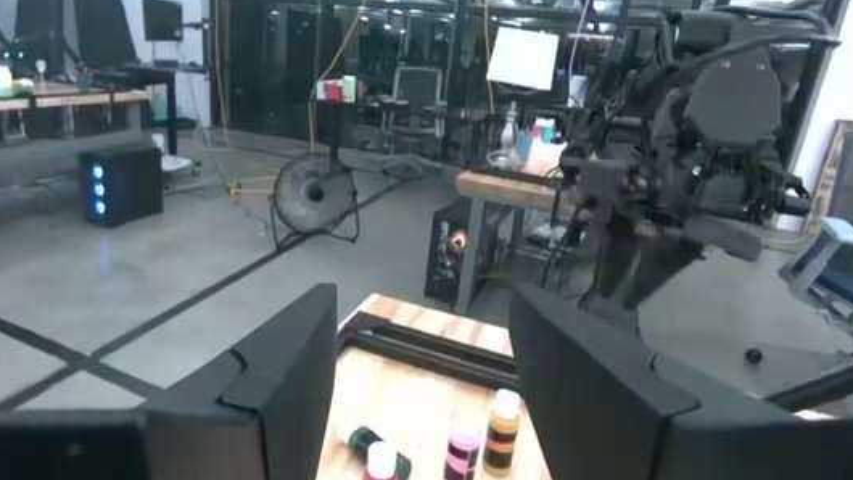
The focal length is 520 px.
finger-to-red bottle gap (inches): 17
